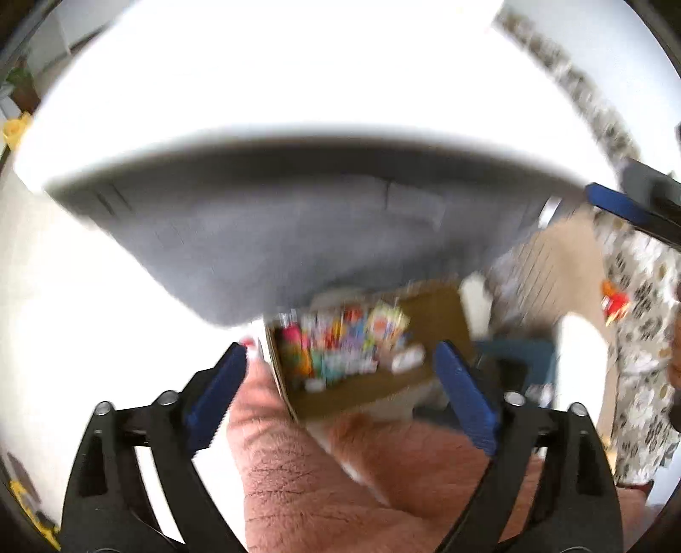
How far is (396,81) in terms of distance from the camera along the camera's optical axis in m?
0.127

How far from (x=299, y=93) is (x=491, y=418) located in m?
0.163

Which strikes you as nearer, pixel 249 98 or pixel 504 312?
pixel 249 98

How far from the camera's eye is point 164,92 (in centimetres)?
8.9

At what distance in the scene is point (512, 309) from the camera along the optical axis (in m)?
0.792

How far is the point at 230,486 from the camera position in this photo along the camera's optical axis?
585 mm

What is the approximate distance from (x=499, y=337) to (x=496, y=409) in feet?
3.217

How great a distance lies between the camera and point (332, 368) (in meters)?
0.651

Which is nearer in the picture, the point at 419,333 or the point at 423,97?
the point at 423,97

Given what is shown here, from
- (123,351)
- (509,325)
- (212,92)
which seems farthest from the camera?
(509,325)

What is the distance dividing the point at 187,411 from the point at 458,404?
10.0cm

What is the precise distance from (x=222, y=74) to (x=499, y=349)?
868mm

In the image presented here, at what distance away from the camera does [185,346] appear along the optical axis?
64.9 cm

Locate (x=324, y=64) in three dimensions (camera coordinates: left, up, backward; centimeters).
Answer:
(1.0, 12.5, -11.5)

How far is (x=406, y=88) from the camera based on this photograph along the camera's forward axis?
0.128 metres

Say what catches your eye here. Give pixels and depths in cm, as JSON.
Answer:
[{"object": "cardboard box", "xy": [430, 315], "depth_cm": 61.1}]

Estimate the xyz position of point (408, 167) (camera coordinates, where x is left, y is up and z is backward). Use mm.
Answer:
(-50, 83, -181)

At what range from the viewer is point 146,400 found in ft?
1.873
